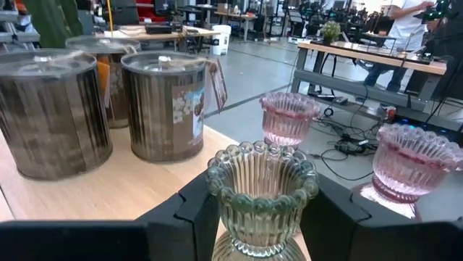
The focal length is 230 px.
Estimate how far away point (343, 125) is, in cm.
267.5
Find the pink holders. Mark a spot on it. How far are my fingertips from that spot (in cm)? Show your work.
Where the fingertips would meet: pixel (255, 172), depth: about 10.9 cm
Pink holders: pixel (287, 118), depth: about 15.2 cm
Ahead = object depth - fingertip depth = 15.2 - 10.9 = 4.3 cm
Right of the fingertips: about 2.5 cm
Down from the fingertips: about -2.8 cm
Total distance = sqrt(ahead^2 + right^2 + down^2) = sqrt(4.3^2 + 2.5^2 + (-2.8)^2) = 5.7 cm
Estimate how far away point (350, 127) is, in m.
2.62
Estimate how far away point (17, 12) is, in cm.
165.8
